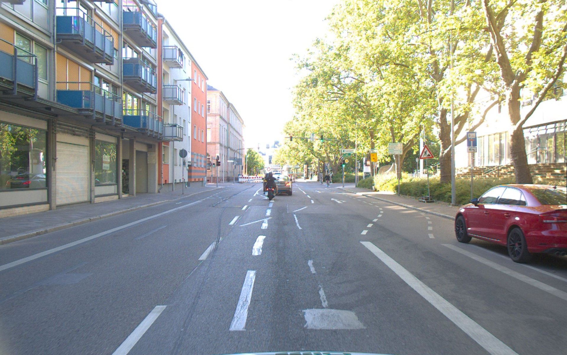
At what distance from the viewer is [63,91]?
19107mm

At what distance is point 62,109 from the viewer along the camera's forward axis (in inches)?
674

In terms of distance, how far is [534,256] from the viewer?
8.86 meters

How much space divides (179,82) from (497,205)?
35.6 meters

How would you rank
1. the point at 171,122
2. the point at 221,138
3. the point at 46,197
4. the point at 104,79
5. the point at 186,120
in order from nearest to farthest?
the point at 46,197 < the point at 104,79 < the point at 171,122 < the point at 186,120 < the point at 221,138

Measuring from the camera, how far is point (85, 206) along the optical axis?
836 inches

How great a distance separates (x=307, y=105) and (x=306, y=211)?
24626mm

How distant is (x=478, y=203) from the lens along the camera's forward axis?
10.9 m

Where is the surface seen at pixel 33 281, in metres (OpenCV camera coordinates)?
(-3.79, 1.52, 7.11)

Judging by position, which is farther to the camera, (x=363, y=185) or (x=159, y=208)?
(x=363, y=185)

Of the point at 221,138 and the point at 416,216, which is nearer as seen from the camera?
the point at 416,216

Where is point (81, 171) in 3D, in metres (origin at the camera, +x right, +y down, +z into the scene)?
(-9.32, -0.14, 21.53)

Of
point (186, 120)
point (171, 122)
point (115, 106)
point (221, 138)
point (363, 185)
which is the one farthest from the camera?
point (221, 138)

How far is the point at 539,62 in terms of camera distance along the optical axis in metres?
18.0

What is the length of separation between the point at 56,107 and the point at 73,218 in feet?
12.4

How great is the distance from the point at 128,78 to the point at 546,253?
23592mm

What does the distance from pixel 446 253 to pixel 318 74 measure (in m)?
32.5

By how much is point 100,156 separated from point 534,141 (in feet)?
121

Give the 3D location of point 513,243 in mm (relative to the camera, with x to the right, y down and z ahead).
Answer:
(4338, 1265, 9165)

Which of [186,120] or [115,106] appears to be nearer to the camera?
[115,106]

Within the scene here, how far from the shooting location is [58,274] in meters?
7.65

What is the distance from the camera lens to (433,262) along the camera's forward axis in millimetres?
8564

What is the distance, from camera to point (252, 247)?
10168 millimetres
